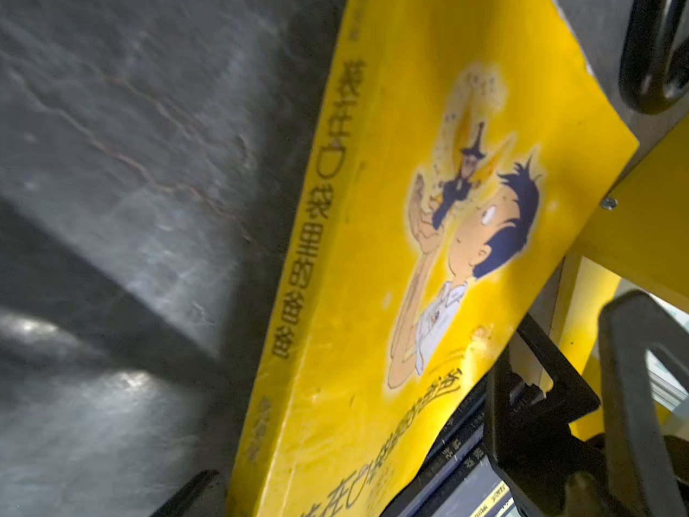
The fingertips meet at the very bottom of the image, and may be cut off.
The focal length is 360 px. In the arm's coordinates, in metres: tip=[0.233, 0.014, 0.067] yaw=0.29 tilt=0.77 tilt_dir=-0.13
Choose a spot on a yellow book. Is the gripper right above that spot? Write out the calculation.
Yellow book: pixel (473, 148)
Going straight down, the gripper lands at: (343, 430)
Error right in the picture ≈ 0.059 m
Error up in the picture ≈ 0.060 m
Picture right, in the arm's axes = (cos(yaw), sin(yaw)) = (cos(0.29), sin(0.29)) = (0.958, 0.286)
Picture up, in the arm's axes = (-sin(yaw), cos(yaw)) = (-0.286, 0.958)
Move = error right × picture right + error up × picture up = 0.059 × (0.958, 0.286) + 0.060 × (-0.286, 0.958) = (0.039, 0.074) m
New position = tip + move = (0.233, 0.014) + (0.039, 0.074) = (0.272, 0.088) m
Distance to move = √(0.039² + 0.074²) = 0.084 m
Lined up (within 0.02 m)? 0.084 ≥ 0.02, so no
